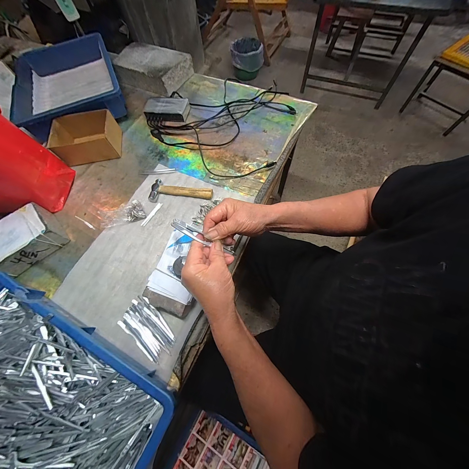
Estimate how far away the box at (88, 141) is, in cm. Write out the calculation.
Edge pixels: (48, 139), (122, 138)
True span ≈ 20.8 cm
Apparent span = √((122 - 48)² + (139 - 138)²) = 74 px
Focal length ≈ 200 px
Depth = focal length × true span / apparent span = 200 × 20.8 / 74 = 56.2 cm
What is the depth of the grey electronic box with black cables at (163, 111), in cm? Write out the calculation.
Edge pixels: (143, 108), (189, 110)
True span ≈ 14.3 cm
Apparent span = √((189 - 143)² + (110 - 108)²) = 46 px
Depth = focal length × true span / apparent span = 200 × 14.3 / 46 = 62.2 cm
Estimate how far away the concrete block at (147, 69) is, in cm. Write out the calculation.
Edge pixels: (111, 55), (192, 75)
True span ≈ 28.8 cm
Apparent span = √((192 - 111)² + (75 - 55)²) = 83 px
Depth = focal length × true span / apparent span = 200 × 28.8 / 83 = 69.4 cm
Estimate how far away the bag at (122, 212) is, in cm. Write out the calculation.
Edge pixels: (102, 224), (146, 212)
True span ≈ 10.7 cm
Apparent span = √((146 - 102)² + (224 - 212)²) = 46 px
Depth = focal length × true span / apparent span = 200 × 10.7 / 46 = 46.5 cm
